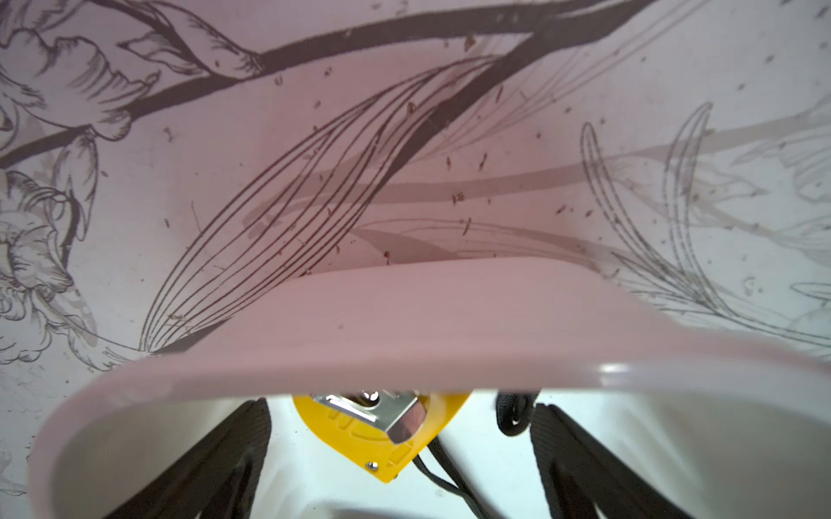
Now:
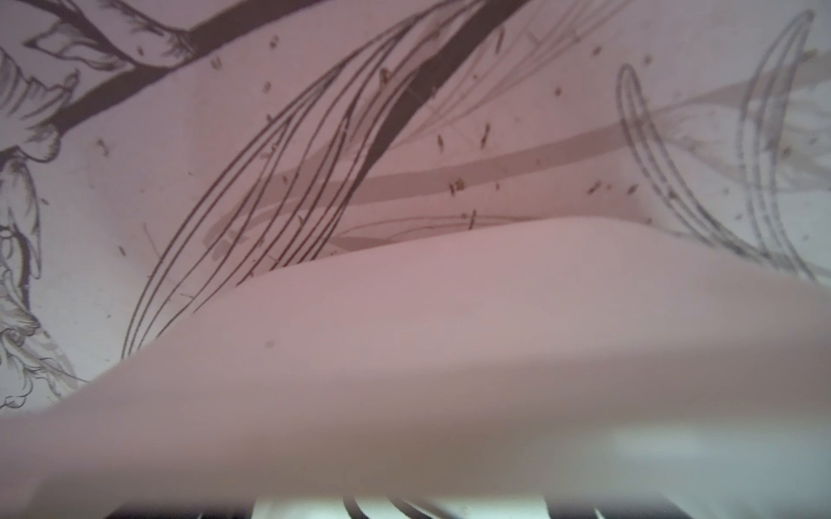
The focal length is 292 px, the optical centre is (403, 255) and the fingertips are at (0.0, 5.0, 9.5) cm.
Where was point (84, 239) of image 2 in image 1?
[134, 210]
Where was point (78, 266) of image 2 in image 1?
[123, 232]
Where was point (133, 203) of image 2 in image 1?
[185, 183]
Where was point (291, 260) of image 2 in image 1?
[316, 244]
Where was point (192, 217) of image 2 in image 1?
[236, 200]
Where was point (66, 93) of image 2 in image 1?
[145, 87]
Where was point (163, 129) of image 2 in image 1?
[224, 126]
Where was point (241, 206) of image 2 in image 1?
[281, 195]
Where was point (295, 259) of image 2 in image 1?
[320, 244]
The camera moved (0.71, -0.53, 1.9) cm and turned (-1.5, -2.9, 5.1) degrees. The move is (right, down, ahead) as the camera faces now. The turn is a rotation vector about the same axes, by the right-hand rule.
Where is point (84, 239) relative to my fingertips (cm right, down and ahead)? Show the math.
Same point in image 1: (134, 210)
Lens distortion: small
Corrected for the turn = (134, 210) rotated by (1.5, 2.9, -5.1) degrees = (156, 227)
Parallax in x = 156 − 84 = 72 px
Pixels from centre = 156 − 403 = -247 px
Depth = (focal length × move right − pixels from centre × move ahead) ÷ parallax = (292 × 0.71 − (-247) × 1.9) ÷ 72 = (207.32 − (-469.3)) ÷ 72 = 676.62 ÷ 72 = 9.4 cm
Right of the camera = (x − centre x) × depth ÷ focal length = (84 − 403) × 9.4 ÷ 292 = -10.3 cm
Down from the camera = (y − centre y) × depth ÷ focal length = (239 − 255) × 9.4 ÷ 292 = -0.5 cm
From the fingertips = (right, down, depth) − fingertips = (-10.3, -0.5, 9.4) − (0.0, 5.0, 9.5) = (-10.3, -5.5, -0.1) cm
Would closing now pinch that exact spot? no
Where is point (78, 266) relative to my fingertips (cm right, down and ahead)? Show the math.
Same point in image 1: (123, 232)
Lens distortion: small
Corrected for the turn = (123, 232) rotated by (1.5, 2.9, -5.1) degrees = (149, 249)
Parallax in x = 149 − 78 = 71 px
Pixels from centre = 149 − 403 = -254 px
Depth = (focal length × move right − pixels from centre × move ahead) ÷ parallax = (292 × 0.71 − (-254) × 1.9) ÷ 71 = (207.32 − (-482.6)) ÷ 71 = 689.92 ÷ 71 = 9.7 cm
Right of the camera = (x − centre x) × depth ÷ focal length = (78 − 403) × 9.7 ÷ 292 = -10.8 cm
Down from the camera = (y − centre y) × depth ÷ focal length = (266 − 255) × 9.7 ÷ 292 = 0.4 cm
From the fingertips = (right, down, depth) − fingertips = (-10.8, 0.4, 9.7) − (0.0, 5.0, 9.5) = (-10.8, -4.6, 0.2) cm
Would closing now pinch that exact spot? no
